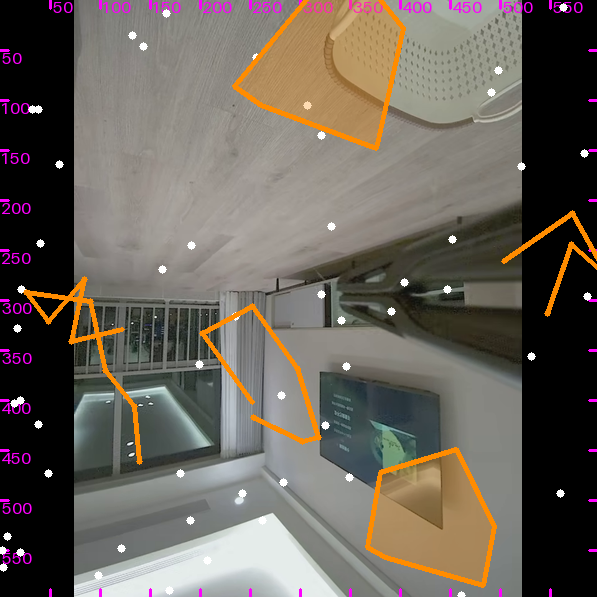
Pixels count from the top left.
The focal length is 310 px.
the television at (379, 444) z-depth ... 1.99m.
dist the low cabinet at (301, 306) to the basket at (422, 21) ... 2.08m.
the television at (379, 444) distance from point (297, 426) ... 1.36m.
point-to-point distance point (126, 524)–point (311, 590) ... 2.16m.
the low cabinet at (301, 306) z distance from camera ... 2.48m.
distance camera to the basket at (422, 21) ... 0.47m.
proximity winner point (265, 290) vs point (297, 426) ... Point (297, 426).
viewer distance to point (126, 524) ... 3.37m.
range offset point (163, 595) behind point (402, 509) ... 0.75m.
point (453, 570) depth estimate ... 1.60m.
